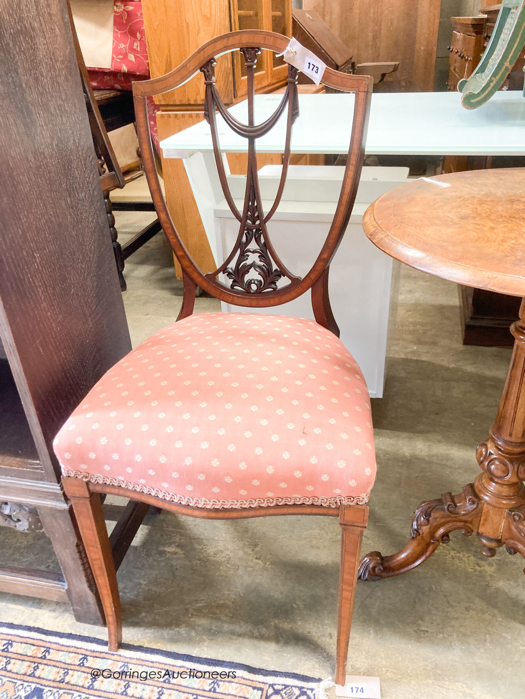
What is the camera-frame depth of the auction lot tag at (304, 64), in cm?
94.5
